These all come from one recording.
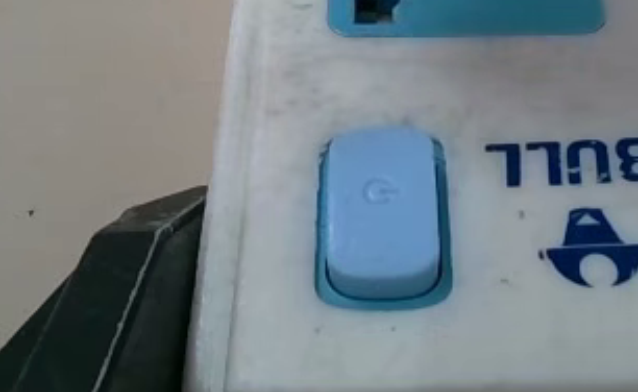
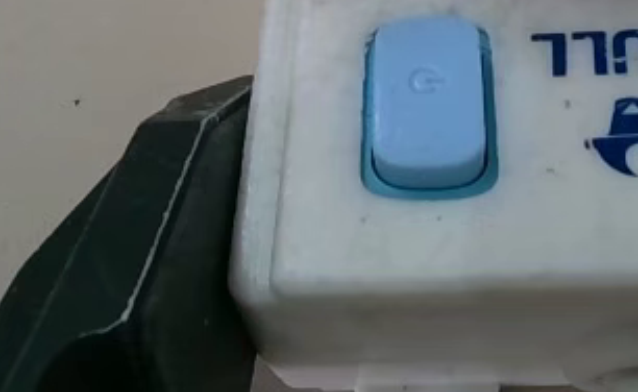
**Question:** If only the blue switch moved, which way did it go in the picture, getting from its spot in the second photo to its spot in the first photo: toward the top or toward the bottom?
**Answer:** toward the bottom

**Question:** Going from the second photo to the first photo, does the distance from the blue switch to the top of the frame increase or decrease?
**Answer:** increase

